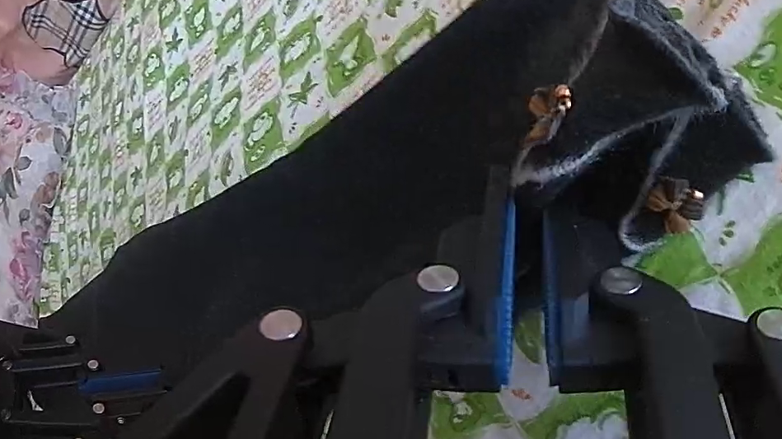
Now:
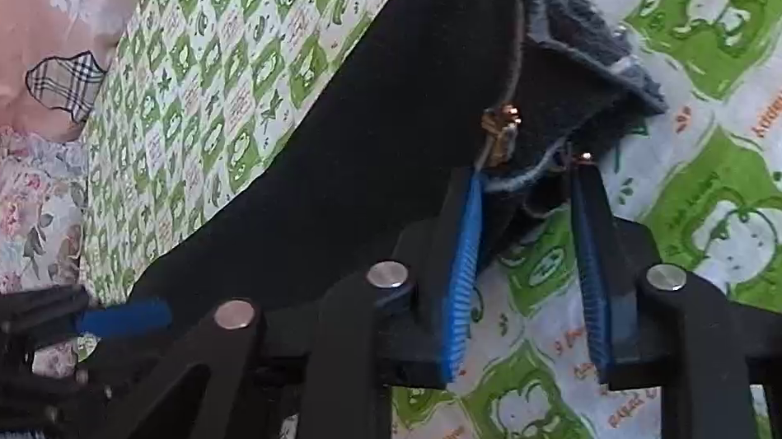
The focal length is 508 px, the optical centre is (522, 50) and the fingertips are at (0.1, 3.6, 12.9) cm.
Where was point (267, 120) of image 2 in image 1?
[296, 103]
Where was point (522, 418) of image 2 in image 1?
out of view
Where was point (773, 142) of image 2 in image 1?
out of view
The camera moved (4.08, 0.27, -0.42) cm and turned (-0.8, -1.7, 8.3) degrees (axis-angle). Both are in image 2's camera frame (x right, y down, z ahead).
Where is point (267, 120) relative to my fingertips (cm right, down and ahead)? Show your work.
In image 1: (296, 103)
Lens distortion: too large to triangulate
Depth by eye ≈ 29.5 cm
Right of the camera ≈ -16.4 cm
Down from the camera ≈ 4.5 cm
Offset = (right, down, depth) - fingertips = (-16.4, 4.5, 29.5) - (0.1, 3.6, 12.9) = (-16.5, 0.9, 16.6) cm
Between the fingers? no
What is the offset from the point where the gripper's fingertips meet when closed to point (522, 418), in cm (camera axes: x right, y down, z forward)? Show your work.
In image 1: out of view, so can't triangulate
Depth by eye ≈ 12.2 cm
Right of the camera ≈ 0.0 cm
Down from the camera ≈ 11.0 cm
Offset = (right, down, depth) - fingertips = (0.0, 11.0, 12.2) - (0.1, 3.6, 12.9) = (-0.1, 7.4, -0.7) cm
Between the fingers? no
